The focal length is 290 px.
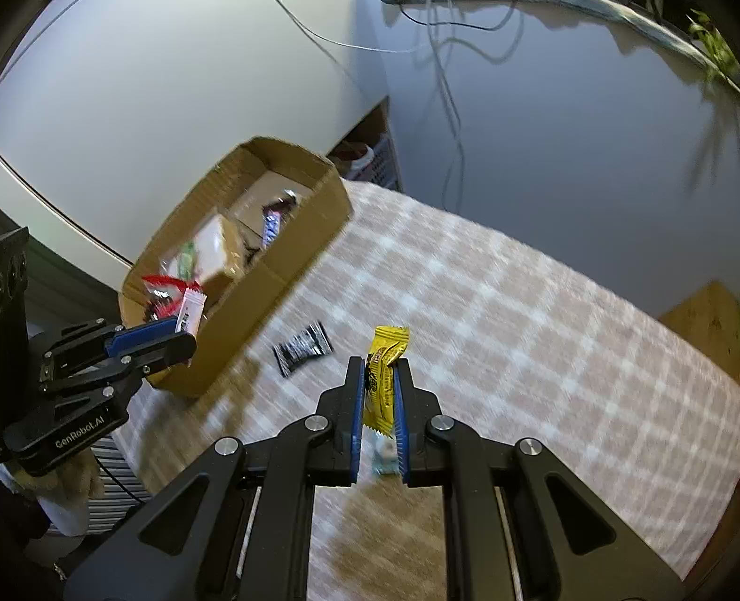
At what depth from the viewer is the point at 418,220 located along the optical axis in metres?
0.26

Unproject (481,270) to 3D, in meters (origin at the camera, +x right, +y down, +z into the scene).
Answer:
(0.092, -0.025, 0.227)

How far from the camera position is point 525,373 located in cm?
18.9

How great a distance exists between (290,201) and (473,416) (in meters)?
0.25

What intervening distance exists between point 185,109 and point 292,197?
212mm

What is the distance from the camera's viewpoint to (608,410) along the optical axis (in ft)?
0.52

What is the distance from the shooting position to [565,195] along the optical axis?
520 millimetres

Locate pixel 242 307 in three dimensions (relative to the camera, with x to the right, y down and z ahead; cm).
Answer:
(-10.5, 0.6, 22.4)

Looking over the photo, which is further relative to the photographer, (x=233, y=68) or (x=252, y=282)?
(x=233, y=68)

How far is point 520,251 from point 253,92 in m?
0.41

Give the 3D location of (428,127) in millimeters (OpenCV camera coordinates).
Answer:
(142, -420, 606)

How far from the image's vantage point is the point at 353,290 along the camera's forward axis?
0.25m

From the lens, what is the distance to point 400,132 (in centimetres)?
67.5

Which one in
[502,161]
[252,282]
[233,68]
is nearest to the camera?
[252,282]

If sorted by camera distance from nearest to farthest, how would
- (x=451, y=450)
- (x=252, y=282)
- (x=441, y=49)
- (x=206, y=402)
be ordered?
1. (x=451, y=450)
2. (x=252, y=282)
3. (x=206, y=402)
4. (x=441, y=49)

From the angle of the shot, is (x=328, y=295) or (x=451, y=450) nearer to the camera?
(x=451, y=450)

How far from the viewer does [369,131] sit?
66.5 centimetres

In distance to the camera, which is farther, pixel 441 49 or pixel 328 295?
pixel 441 49

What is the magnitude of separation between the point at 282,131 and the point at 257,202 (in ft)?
0.62

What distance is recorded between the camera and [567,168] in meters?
0.46

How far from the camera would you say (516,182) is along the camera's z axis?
589 mm

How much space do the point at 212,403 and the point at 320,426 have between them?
8.66 inches

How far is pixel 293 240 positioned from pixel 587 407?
27.3 cm
